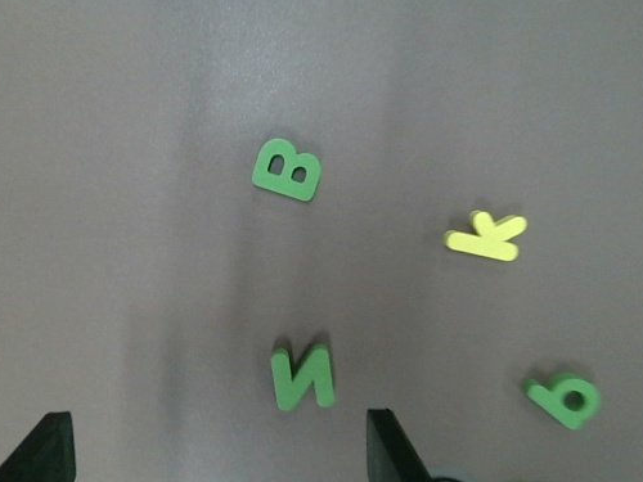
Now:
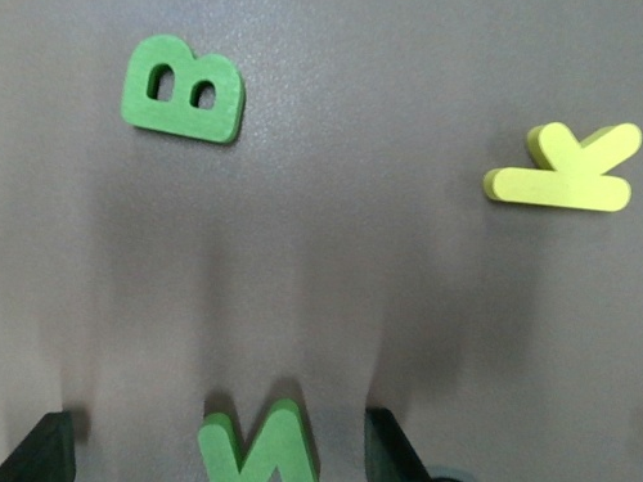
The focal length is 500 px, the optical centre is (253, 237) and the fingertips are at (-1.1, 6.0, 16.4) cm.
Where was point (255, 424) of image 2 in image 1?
[302, 356]
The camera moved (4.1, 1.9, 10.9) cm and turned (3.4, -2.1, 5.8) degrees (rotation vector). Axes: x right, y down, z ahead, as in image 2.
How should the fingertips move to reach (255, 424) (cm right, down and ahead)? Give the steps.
Same point in image 1: (302, 356)
Lens distortion: small
Corrected for the turn = (302, 356) rotated by (-3.4, 2.1, -5.8) degrees = (335, 382)
Parallax in x = 335 − 255 = 80 px
Pixels from centre = 335 − 253 = 82 px
Depth = (focal length × move right − pixels from centre × move ahead) / parallax = (500 × 4.1 − 82 × 10.9) / 80 = (2050 − 893.8) / 80 = 1156.2 / 80 = 14.5 cm
Right of the camera = (x − centre x) × depth / focal length = (255 − 253) × 14.5 / 500 = 0.1 cm
Down from the camera = (y − centre y) × depth / focal length = (424 − 237) × 14.5 / 500 = 5.4 cm
Offset = (right, down, depth) − fingertips = (0.1, 5.4, 14.5) − (-1.1, 6.0, 16.4) = (1.2, -0.6, -1.9) cm
Between the fingers? yes
